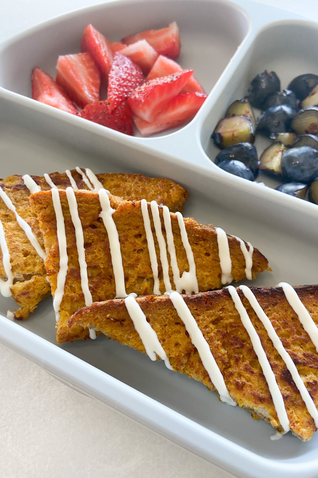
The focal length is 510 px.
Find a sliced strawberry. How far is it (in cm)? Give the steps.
Location: (173, 114)
Edge pixels: (139, 131), (205, 95)
Apparent span = √((205 - 139)² + (131 - 95)²) = 75 px
True span ≈ 3.7 cm
Distance = focal length · true span / apparent span = 510 · 3.7 / 75 = 25.2 cm
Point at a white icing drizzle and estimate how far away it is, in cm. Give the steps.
Location: (262, 360)
Edge pixels: (232, 285), (288, 430)
Apparent span = √((288 - 232)² + (430 - 285)²) = 155 px
True span ≈ 5.5 cm
Distance = focal length · true span / apparent span = 510 · 5.5 / 155 = 18.1 cm
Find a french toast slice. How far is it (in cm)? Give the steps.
Location: (129, 254)
Edge pixels: (45, 250), (266, 259)
Apparent span = √((266 - 45)² + (259 - 250)²) = 221 px
True span ≈ 8.9 cm
Distance = focal length · true span / apparent span = 510 · 8.9 / 221 = 20.5 cm
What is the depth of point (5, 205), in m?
0.22
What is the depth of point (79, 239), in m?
0.20
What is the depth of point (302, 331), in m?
0.19
